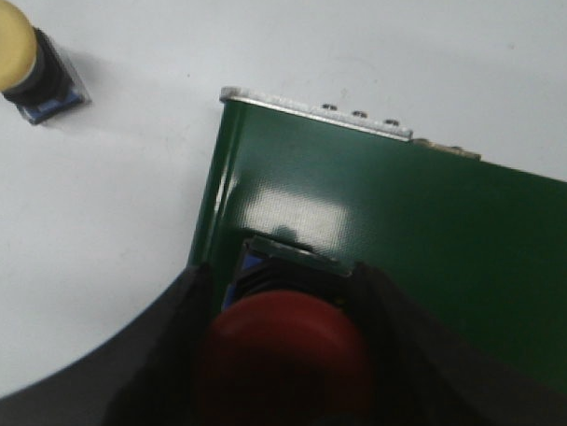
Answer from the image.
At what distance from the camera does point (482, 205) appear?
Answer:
about 199 millimetres
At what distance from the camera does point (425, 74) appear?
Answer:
about 269 millimetres
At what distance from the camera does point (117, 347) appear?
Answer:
about 82 millimetres
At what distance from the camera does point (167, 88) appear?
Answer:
about 250 millimetres
